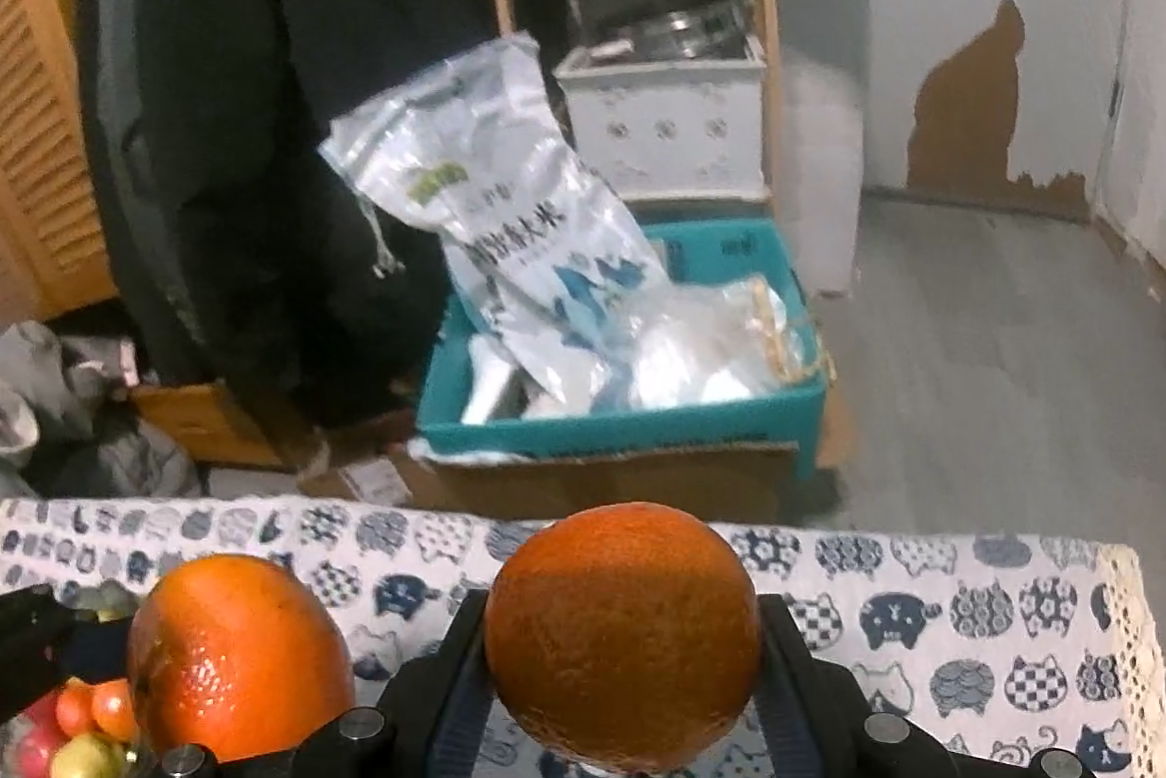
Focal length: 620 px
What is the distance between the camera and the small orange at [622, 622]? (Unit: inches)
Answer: About 3.5 inches.
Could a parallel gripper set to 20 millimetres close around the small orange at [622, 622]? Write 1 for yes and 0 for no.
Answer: 0
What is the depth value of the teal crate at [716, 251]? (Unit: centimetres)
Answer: About 66.0 centimetres.
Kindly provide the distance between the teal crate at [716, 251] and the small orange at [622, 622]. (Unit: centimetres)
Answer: About 63.4 centimetres.
